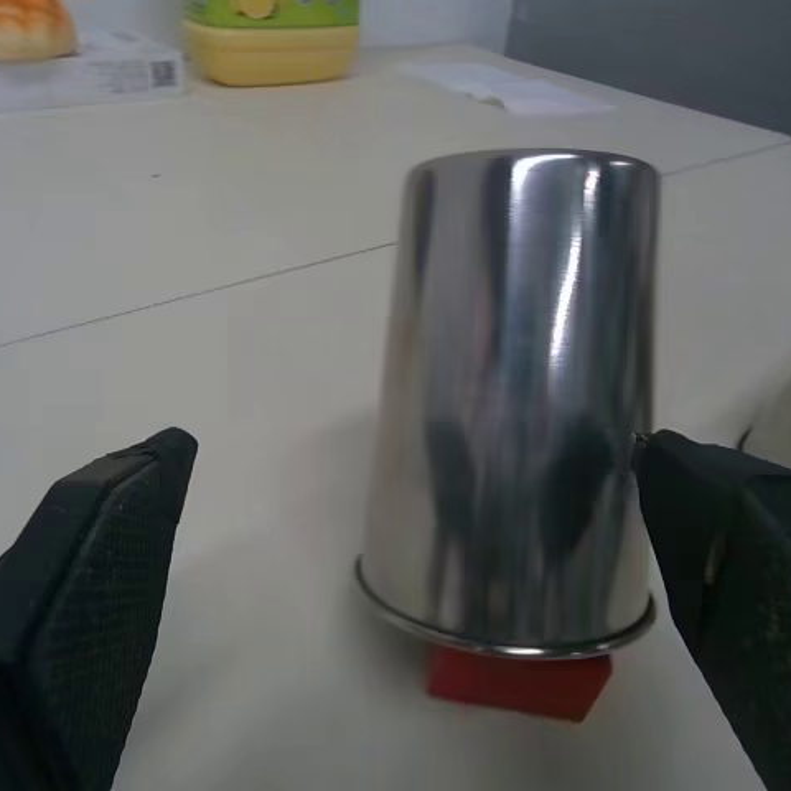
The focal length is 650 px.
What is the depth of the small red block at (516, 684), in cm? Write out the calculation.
True size ≈ 3.1 cm
Opposite edges: (428, 680), (601, 689)
Size in the image = √((601 − 428)² + (689 − 680)²) = 173 px
Distance = focal length × true size ÷ size in the image = 650 × 3.1 ÷ 173 = 11.6 cm
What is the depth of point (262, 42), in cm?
49.9
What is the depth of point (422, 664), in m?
0.132
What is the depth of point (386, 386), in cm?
12.9
